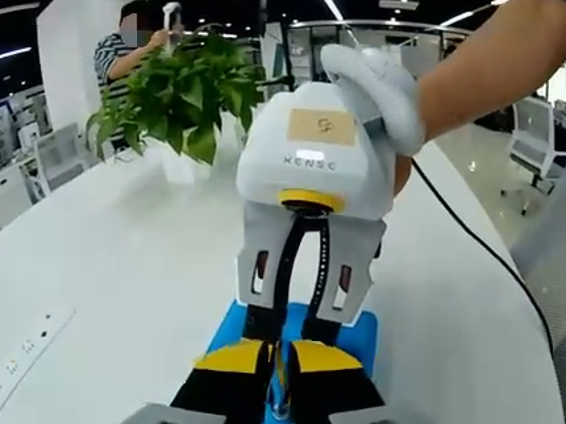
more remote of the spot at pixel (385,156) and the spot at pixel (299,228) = spot at pixel (299,228)
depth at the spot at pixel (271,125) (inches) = 4.1
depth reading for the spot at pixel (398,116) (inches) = 3.8
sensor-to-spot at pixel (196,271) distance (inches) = 13.7
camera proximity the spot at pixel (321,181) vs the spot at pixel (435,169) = spot at pixel (321,181)
